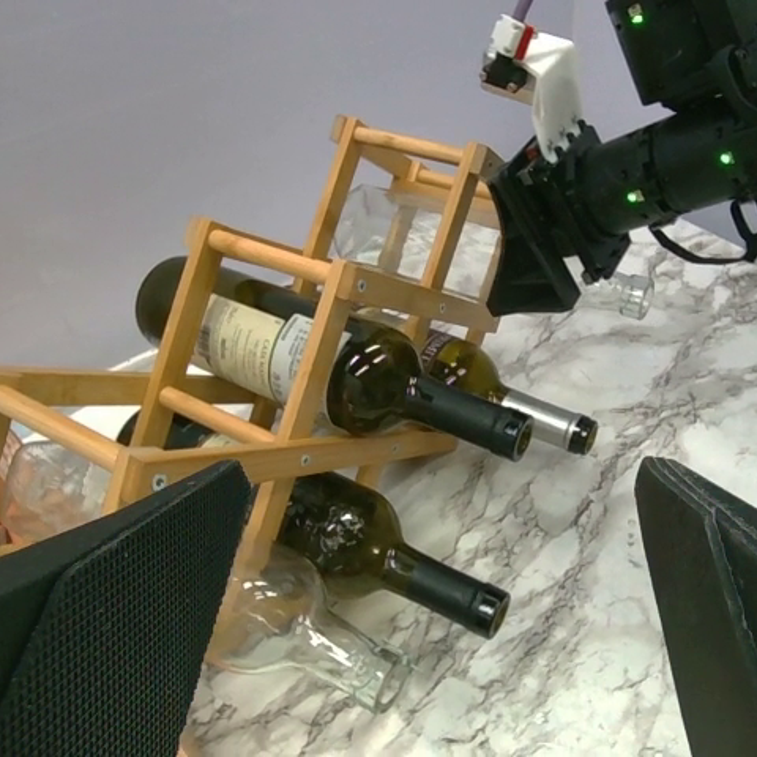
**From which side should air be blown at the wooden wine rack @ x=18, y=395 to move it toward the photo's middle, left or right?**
left

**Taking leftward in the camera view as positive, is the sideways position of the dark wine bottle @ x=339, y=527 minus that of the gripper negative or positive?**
positive

